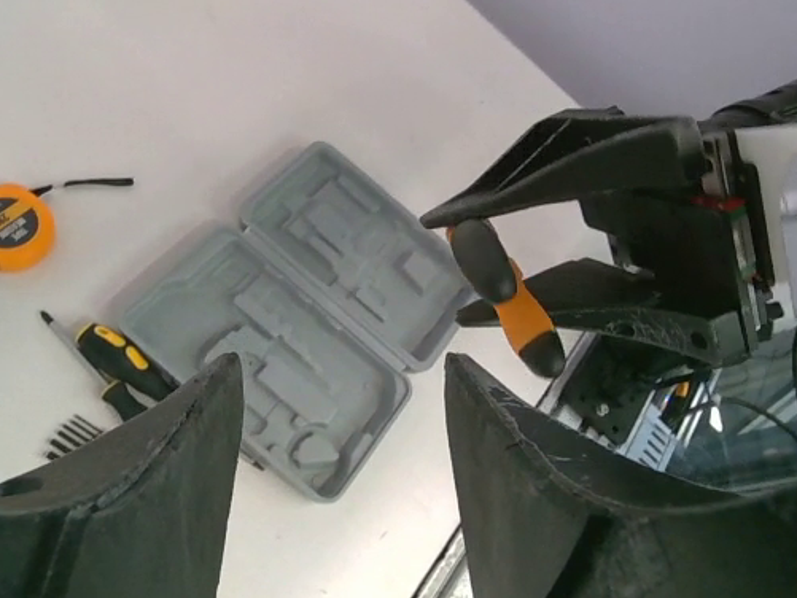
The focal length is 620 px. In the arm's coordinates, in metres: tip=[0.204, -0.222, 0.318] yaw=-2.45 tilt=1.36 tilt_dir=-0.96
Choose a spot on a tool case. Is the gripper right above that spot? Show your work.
Tool case: pixel (334, 296)
Going straight down, the gripper lands at: (193, 520)
Offset right in the picture ≈ 0.091 m
Offset up in the picture ≈ 0.169 m
Picture right, in the arm's axes = (cos(yaw), sin(yaw)) = (cos(-2.45), sin(-2.45)) = (-0.770, -0.638)
Picture up, in the arm's axes = (-sin(yaw), cos(yaw)) = (0.638, -0.770)
Move = offset right × picture right + offset up × picture up = 0.091 × (-0.770, -0.638) + 0.169 × (0.638, -0.770) = (0.038, -0.188) m
Goal = tip + move = (0.204, -0.222) + (0.038, -0.188) = (0.242, -0.410) m
Distance to move = √(0.038² + (-0.188)²) = 0.192 m
Lined up (within 0.02 m)? 0.192 ≥ 0.02, so no
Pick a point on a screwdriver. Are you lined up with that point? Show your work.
Screwdriver: pixel (115, 395)
Going straight down, the gripper lands at: (193, 520)
Offset right in the picture ≈ -0.060 m
Offset up in the picture ≈ 0.076 m
Picture right, in the arm's axes = (cos(yaw), sin(yaw)) = (cos(-2.45), sin(-2.45)) = (-0.770, -0.638)
Picture up, in the arm's axes = (-sin(yaw), cos(yaw)) = (0.638, -0.770)
Move = offset right × picture right + offset up × picture up = -0.060 × (-0.770, -0.638) + 0.076 × (0.638, -0.770) = (0.095, -0.020) m
Goal = tip + move = (0.204, -0.222) + (0.095, -0.020) = (0.299, -0.242) m
Distance to move = √(0.095² + (-0.020)²) = 0.097 m
Lined up (within 0.02 m)? 0.097 ≥ 0.02, so no
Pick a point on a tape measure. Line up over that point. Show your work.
Tape measure: pixel (5, 228)
Going straight down, the gripper lands at: (193, 520)
Offset right in the picture ≈ -0.149 m
Offset up in the picture ≈ 0.183 m
Picture right, in the arm's axes = (cos(yaw), sin(yaw)) = (cos(-2.45), sin(-2.45)) = (-0.770, -0.638)
Picture up, in the arm's axes = (-sin(yaw), cos(yaw)) = (0.638, -0.770)
Move = offset right × picture right + offset up × picture up = -0.149 × (-0.770, -0.638) + 0.183 × (0.638, -0.770) = (0.231, -0.046) m
Goal = tip + move = (0.204, -0.222) + (0.231, -0.046) = (0.435, -0.268) m
Distance to move = √(0.231² + (-0.046)²) = 0.236 m
Lined up already (within 0.02 m)? 0.236 ≥ 0.02, so no
